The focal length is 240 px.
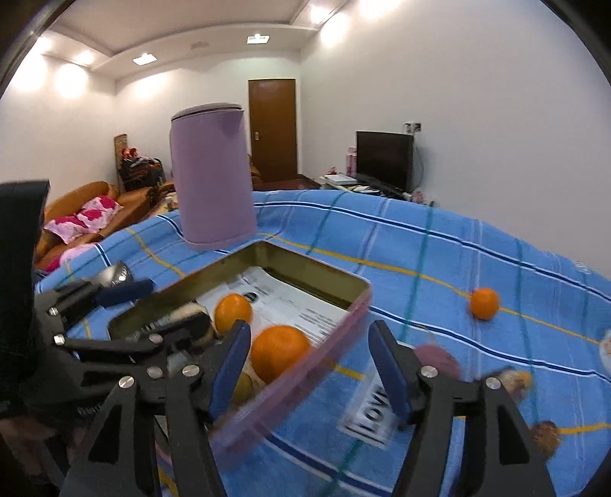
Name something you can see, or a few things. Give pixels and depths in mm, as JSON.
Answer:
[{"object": "large orange", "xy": [278, 351], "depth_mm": 150}, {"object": "wooden door", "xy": [272, 127], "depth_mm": 3764}]

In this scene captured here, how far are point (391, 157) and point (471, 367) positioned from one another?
181.6cm

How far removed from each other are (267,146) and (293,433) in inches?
175.90

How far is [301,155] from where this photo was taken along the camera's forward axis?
13.618ft

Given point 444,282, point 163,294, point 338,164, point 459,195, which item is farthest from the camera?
point 338,164

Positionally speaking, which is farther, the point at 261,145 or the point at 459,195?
the point at 261,145

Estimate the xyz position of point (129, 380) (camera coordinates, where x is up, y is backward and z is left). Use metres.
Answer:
(-0.044, -0.061, 0.067)

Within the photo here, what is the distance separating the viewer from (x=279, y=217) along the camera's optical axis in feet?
1.364

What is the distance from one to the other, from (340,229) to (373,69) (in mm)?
2290

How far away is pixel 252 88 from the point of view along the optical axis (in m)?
3.280

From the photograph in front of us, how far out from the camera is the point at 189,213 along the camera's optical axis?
13.15 inches

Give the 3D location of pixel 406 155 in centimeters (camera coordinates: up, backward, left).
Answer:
(78.5, -146.7, -71.9)

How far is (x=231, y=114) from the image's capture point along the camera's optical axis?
0.274 m

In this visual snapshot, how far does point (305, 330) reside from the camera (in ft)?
0.691

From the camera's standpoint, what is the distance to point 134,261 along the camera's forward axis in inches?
12.56

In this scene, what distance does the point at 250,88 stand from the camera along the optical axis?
10.687ft

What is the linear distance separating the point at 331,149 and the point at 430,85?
1.856 metres

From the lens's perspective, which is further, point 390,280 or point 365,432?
point 390,280
